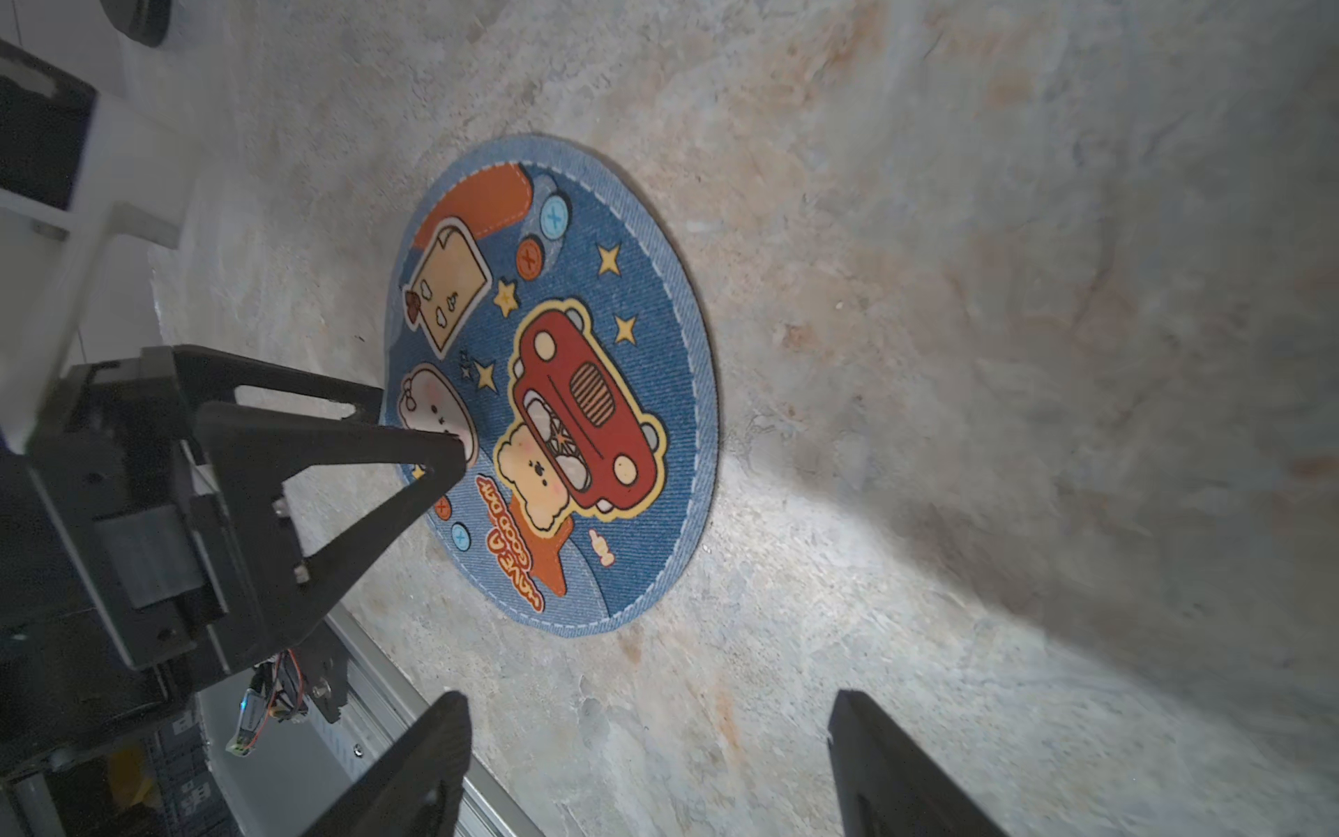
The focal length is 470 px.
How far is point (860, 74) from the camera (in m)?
0.108
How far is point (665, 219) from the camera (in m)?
0.142
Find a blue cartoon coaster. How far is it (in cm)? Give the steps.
Location: (551, 356)
Edges: (449, 167), (653, 603)
Apparent size = √((653 - 449)² + (603 - 167)²) = 481 px
Physical size ≈ 17.9 cm
Distance from the camera = focal length × physical size / apparent size = 470 × 17.9 / 481 = 17.5 cm
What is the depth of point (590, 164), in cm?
15.3
